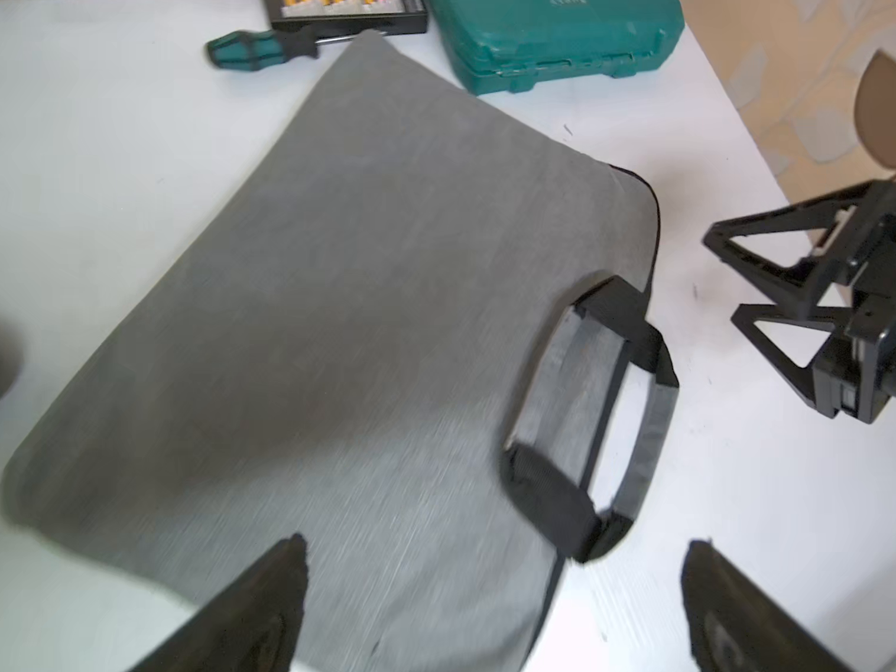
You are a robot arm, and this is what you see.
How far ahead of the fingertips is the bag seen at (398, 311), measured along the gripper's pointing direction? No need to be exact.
~0.19 m
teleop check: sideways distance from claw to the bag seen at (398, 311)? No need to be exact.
Left 0.06 m
